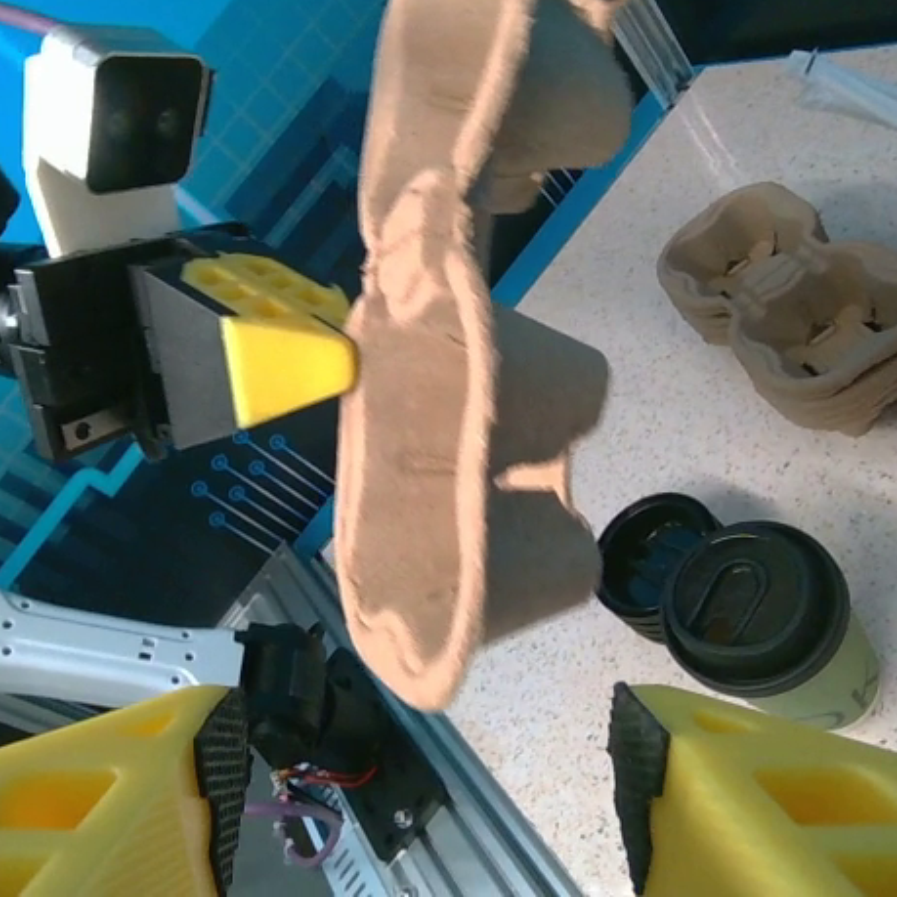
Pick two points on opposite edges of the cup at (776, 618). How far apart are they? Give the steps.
Physical size ≈ 10.9 cm
Edges: (677, 576), (877, 661)
Size in the image = sqrt((877 - 677)^2 + (661 - 576)^2) = 217 px
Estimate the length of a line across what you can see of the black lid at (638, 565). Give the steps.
Physical size ≈ 8.7 cm
Edges: (610, 608), (684, 495)
Size in the image = sqrt((684 - 610)^2 + (608 - 495)^2) = 135 px
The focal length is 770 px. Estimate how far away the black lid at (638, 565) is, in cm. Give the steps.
Distance from the camera = focal length * physical size / size in the image = 770 * 8.7 / 135 = 49.6 cm
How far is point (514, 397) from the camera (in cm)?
15.0
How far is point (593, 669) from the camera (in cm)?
53.5
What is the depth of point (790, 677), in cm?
33.7
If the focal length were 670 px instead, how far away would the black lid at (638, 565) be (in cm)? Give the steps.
Distance from the camera = focal length * physical size / size in the image = 670 * 8.7 / 135 = 43.2 cm
